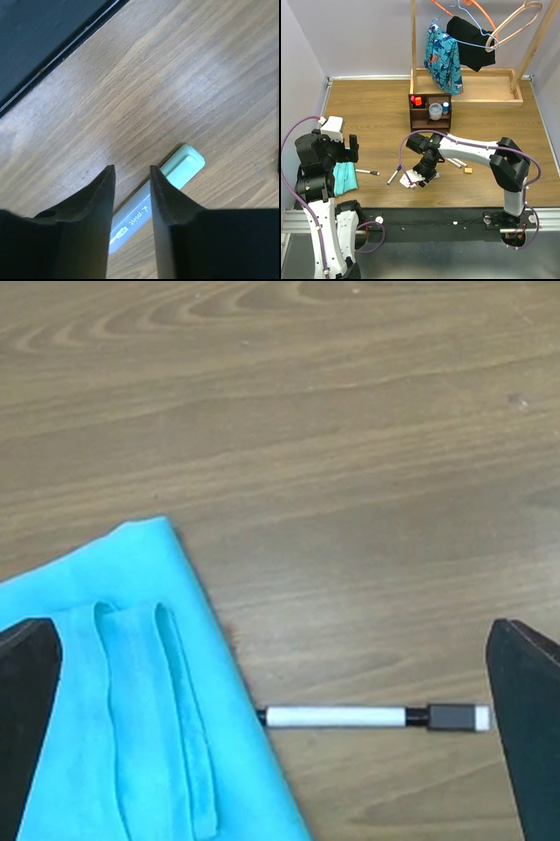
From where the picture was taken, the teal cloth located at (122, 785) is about 355 mm away.
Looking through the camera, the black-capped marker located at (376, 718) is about 370 mm away.
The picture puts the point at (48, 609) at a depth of 383 mm.
